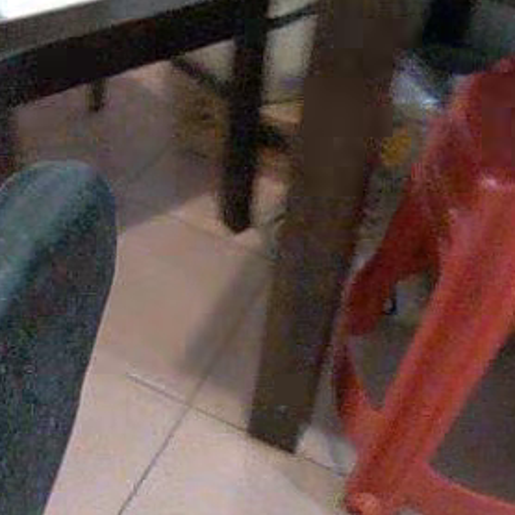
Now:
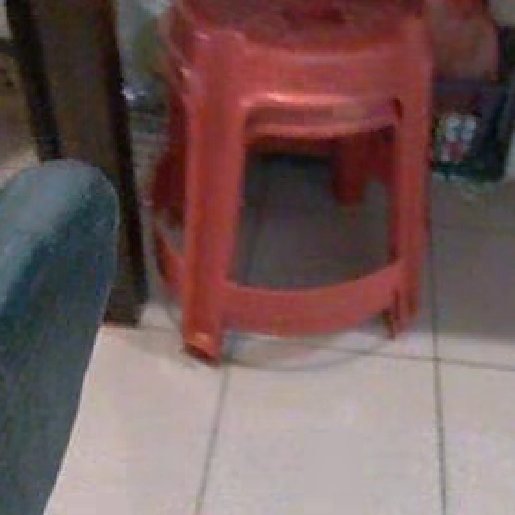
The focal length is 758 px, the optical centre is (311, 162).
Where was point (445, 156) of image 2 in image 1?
out of view
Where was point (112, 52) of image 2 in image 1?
[368, 171]
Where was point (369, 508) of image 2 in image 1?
out of view
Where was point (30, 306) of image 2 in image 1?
on the gripper
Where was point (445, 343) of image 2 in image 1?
out of view
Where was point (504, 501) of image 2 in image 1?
out of view
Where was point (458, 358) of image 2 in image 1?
out of view
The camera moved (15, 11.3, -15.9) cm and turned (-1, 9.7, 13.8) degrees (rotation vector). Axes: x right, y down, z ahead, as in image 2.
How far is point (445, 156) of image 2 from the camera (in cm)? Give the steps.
Same point in image 1: out of view, so can't triangulate
Depth by eye ≈ 133.5 cm
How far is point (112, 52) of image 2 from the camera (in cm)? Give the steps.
Same point in image 1: (368, 171)
Lens distortion: small
Corrected for the turn = (368, 171) rotated by (1, -9.7, -13.8) degrees = (240, 159)
Disparity in x = 240 − 112 = 128 px
Pixels from centre = 240 − 311 = -71 px
Depth = (focal length × move right − pixels from centre × move ahead) ÷ disparity = (758 × 15 − (-71) × (-15.9)) ÷ 128 = (11370 − 1128.9) ÷ 128 = 10241.1 ÷ 128 = 80.0 cm
